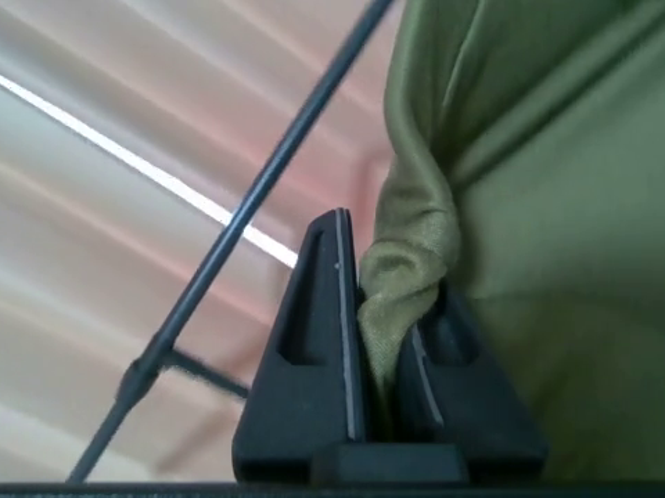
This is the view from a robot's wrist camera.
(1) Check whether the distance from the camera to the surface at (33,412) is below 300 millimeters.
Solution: no
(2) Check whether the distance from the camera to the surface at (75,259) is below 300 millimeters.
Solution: no
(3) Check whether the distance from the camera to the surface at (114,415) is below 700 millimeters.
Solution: yes
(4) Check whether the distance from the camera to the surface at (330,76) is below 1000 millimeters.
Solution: yes
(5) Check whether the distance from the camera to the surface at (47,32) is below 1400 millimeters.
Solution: yes
